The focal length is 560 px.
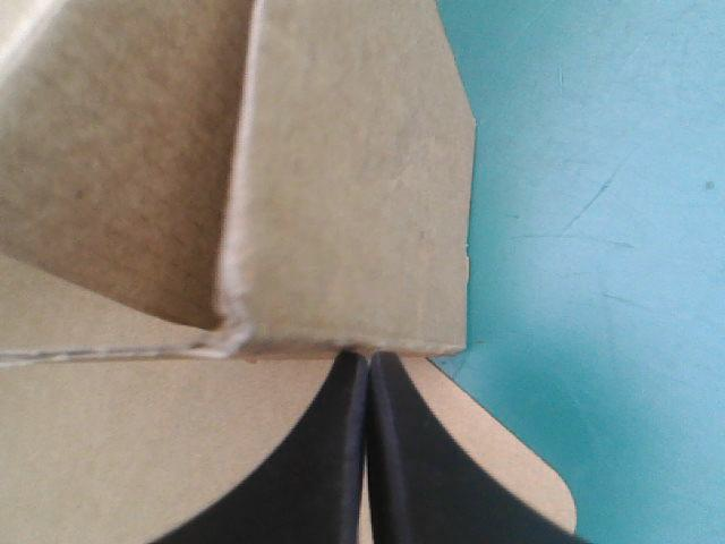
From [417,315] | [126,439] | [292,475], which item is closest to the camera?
[292,475]

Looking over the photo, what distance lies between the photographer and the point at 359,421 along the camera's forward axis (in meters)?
0.091

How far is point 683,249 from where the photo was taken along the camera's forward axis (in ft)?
0.717

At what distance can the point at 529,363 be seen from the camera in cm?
23.0

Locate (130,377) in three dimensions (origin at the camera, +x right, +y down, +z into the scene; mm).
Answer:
(-118, 68, 289)

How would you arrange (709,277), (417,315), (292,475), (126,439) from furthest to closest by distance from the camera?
(126,439) > (709,277) > (417,315) > (292,475)

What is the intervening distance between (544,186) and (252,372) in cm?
15.8

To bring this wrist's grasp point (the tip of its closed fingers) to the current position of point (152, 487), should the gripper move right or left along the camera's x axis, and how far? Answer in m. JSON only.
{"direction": "left", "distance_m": 0.103}

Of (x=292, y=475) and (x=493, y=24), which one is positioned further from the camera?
(x=493, y=24)

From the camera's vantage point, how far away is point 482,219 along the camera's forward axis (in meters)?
0.245

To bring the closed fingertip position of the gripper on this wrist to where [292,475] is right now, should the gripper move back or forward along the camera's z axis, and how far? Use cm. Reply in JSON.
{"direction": "back", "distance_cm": 4.8}

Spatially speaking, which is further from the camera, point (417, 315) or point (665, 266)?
point (665, 266)

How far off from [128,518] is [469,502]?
263 millimetres

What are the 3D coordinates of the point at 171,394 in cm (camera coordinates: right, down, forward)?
(-9.4, 7.4, 27.9)

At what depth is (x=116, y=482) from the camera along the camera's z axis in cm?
28.1

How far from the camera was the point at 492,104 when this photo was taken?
0.252 m

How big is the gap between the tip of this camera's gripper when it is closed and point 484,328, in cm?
12.6

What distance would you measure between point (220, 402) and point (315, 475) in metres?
0.210

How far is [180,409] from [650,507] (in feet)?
0.681

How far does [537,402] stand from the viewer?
0.226 meters

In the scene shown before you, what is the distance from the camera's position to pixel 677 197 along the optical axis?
0.222 metres

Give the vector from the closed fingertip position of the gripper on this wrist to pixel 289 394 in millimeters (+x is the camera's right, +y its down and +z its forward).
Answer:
(-34, 37, 136)

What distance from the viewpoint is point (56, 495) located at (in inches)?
11.53

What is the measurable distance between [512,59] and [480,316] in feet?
0.379

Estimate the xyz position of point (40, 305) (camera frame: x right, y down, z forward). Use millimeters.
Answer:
(-180, 34, 318)

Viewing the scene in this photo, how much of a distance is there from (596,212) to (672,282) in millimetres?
39
